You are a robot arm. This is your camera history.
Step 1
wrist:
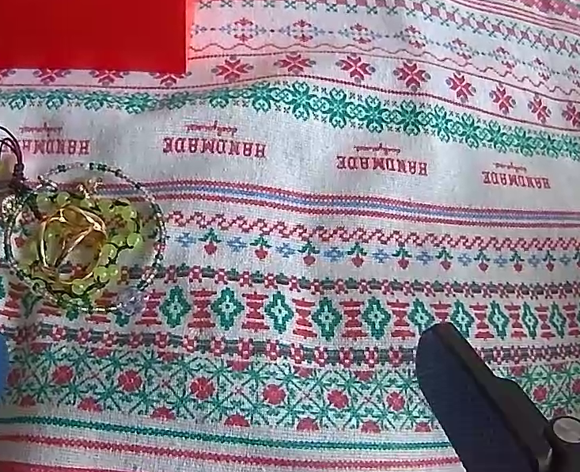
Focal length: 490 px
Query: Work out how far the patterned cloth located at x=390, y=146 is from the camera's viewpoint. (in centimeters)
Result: about 20.7 centimeters
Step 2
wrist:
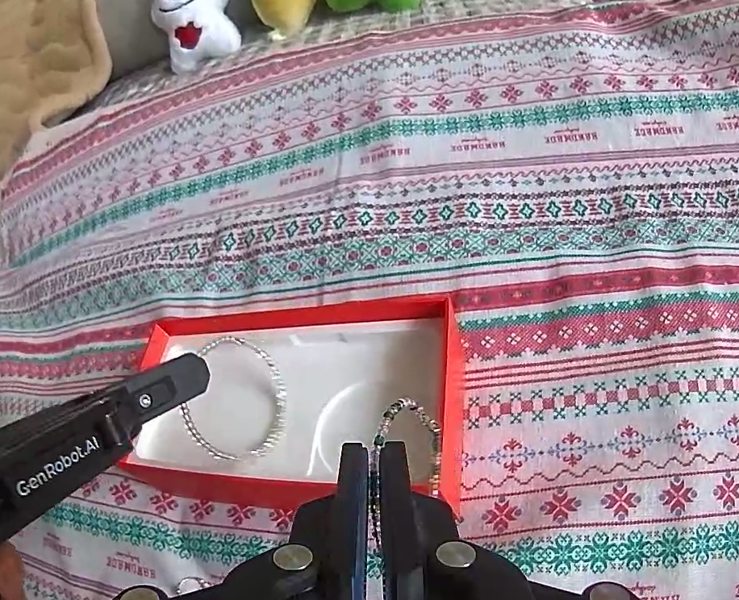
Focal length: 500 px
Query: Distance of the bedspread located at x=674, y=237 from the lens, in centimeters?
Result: about 26.6 centimeters
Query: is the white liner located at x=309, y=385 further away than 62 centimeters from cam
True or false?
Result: false
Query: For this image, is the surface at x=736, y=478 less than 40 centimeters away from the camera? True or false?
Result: true
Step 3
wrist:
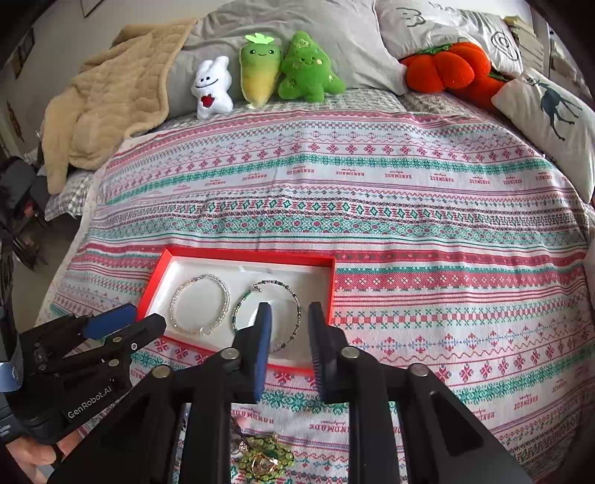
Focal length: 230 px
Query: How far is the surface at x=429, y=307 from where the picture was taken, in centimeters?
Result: about 18.9 centimeters
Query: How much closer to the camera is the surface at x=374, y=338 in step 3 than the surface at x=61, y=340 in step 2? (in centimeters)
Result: 20.3 centimeters
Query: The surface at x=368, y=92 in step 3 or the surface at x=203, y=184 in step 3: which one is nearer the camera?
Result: the surface at x=203, y=184 in step 3
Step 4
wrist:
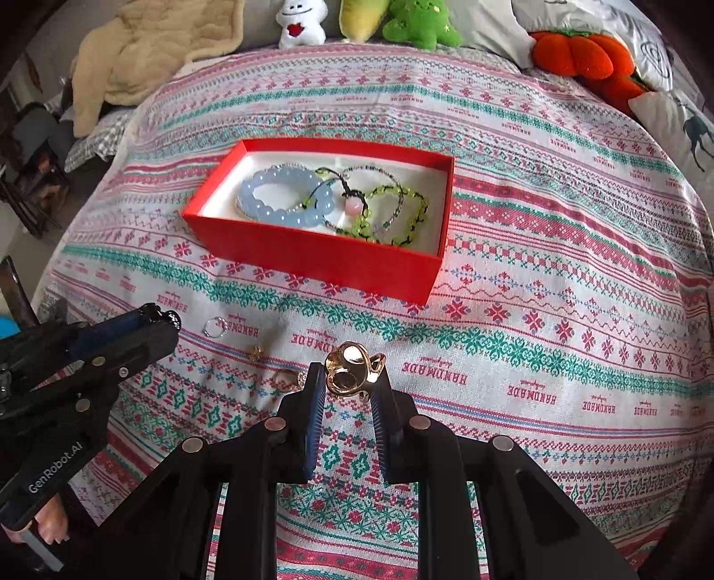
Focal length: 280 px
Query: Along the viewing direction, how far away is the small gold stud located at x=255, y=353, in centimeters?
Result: about 17.8 centimeters
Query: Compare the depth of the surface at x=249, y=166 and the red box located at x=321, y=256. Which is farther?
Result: the surface at x=249, y=166
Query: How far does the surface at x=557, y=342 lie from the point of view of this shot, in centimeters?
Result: about 15.0 centimeters
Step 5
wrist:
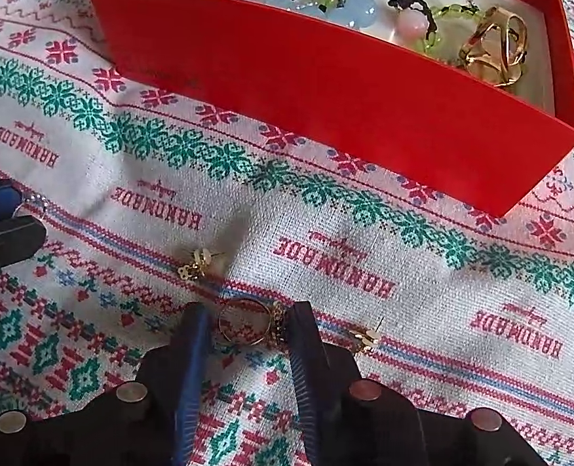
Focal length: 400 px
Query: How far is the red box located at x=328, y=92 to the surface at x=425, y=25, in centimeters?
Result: about 4.9 centimeters
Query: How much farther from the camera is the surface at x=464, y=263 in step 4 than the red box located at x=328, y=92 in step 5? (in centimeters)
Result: 6.4 centimeters
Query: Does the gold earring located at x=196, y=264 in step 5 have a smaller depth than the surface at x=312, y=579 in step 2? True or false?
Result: false
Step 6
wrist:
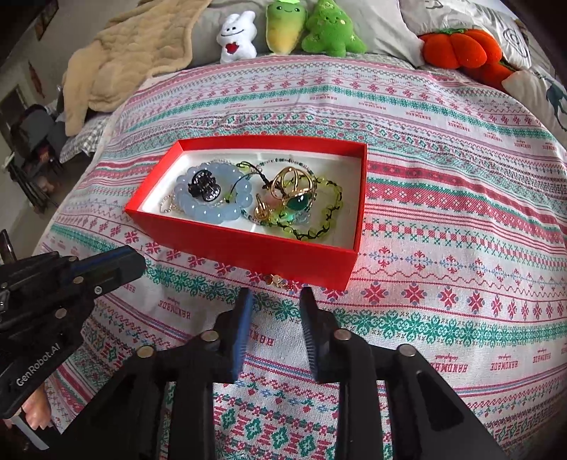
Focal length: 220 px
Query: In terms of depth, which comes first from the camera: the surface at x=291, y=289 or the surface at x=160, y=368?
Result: the surface at x=160, y=368
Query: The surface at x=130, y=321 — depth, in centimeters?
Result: about 15.3 centimeters
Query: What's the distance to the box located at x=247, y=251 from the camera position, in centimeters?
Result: about 13.6 centimeters
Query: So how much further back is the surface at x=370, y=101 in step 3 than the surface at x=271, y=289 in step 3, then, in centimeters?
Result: about 25.8 centimeters
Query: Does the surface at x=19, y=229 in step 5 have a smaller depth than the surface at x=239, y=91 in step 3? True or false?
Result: true
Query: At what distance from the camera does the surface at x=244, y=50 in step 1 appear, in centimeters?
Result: about 22.1 centimeters
